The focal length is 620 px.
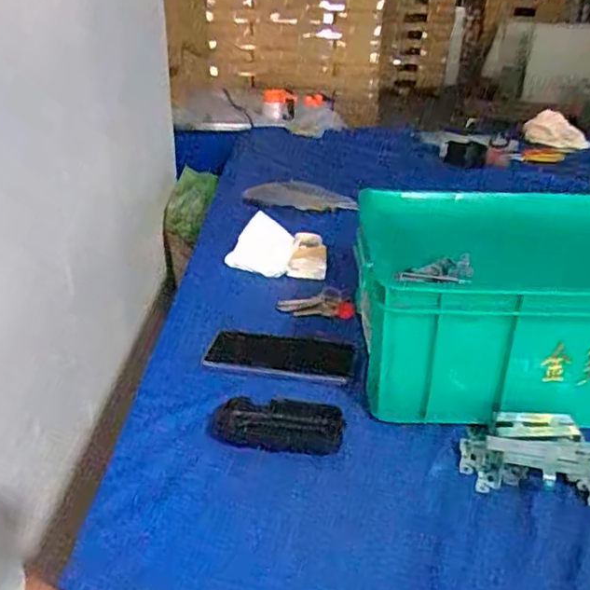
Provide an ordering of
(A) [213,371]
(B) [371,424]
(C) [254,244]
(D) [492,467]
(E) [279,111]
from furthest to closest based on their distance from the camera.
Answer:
(E) [279,111], (C) [254,244], (A) [213,371], (B) [371,424], (D) [492,467]

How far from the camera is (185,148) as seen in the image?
1817 mm

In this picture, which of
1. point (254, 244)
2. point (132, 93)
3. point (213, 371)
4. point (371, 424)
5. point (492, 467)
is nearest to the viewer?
point (492, 467)

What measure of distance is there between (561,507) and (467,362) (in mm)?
142

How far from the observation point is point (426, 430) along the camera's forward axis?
56.9 centimetres

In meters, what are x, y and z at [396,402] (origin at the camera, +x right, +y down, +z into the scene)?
(0.098, 0.104, 0.600)

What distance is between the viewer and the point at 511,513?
0.49 meters

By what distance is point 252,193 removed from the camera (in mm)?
1197

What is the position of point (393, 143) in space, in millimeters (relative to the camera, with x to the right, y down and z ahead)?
(288, -443, 1812)

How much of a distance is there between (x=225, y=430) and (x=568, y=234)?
49.1cm

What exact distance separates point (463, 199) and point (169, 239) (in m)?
0.99

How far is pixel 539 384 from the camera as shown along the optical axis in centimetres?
57.1

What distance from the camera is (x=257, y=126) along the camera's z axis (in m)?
2.06

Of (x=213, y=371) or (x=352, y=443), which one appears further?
(x=213, y=371)

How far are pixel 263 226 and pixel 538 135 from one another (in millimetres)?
984

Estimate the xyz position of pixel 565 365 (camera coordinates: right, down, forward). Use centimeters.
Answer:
(24.3, 6.4, 55.8)

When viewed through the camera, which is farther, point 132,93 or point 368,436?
point 132,93

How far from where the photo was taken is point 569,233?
771mm

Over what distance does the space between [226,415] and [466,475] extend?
0.23 m

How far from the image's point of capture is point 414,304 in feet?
1.73

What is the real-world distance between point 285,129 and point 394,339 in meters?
1.61

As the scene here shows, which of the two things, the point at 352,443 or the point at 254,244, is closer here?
the point at 352,443

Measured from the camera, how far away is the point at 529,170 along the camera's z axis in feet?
5.13
